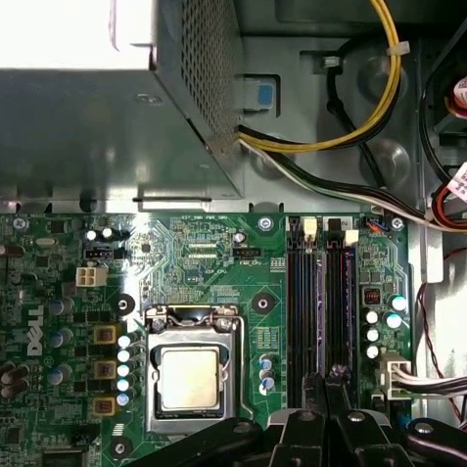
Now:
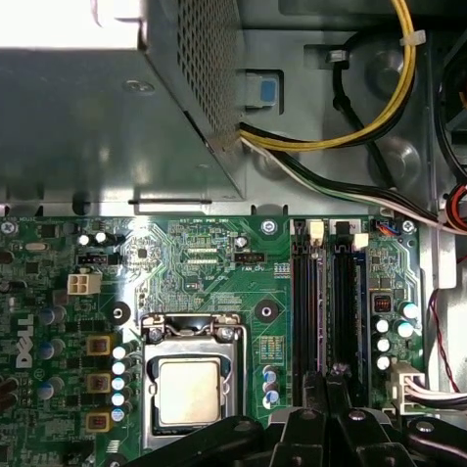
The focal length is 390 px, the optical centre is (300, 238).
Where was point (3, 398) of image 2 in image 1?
[15, 384]
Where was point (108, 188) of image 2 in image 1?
[113, 186]
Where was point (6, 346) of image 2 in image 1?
[17, 335]
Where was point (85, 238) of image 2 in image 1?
[92, 233]
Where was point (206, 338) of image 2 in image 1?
[205, 328]
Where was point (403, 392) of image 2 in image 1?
[391, 378]
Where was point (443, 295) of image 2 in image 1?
[430, 289]
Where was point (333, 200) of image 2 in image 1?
[326, 198]
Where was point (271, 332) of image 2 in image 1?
[267, 323]
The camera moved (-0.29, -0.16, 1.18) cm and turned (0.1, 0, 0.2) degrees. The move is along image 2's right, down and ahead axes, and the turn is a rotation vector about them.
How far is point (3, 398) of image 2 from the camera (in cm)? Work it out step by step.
Match in image 1: (15, 384)
Lens distortion: small
Without the rotation = (15, 384) rotated by (-0.1, 0, -0.2) degrees = (15, 386)
Parallax in x = 15 - 3 = 12 px
Pixels from centre = 15 - 300 = -285 px
Depth = (focal length * move right - pixels from centre * move ahead) / parallax = (390 * (-0.29) - (-285) * 1.18) / 12 = (-113.1 - (-336.3)) / 12 = 223.2 / 12 = 18.6 cm
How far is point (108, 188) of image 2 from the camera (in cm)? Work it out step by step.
Match in image 1: (113, 186)
Lens distortion: small
Without the rotation = (113, 186) rotated by (-0.1, 0, -0.2) degrees = (113, 187)
Parallax in x = 113 - 108 = 5 px, too small to triangulate
Depth ≈ 17.3 cm
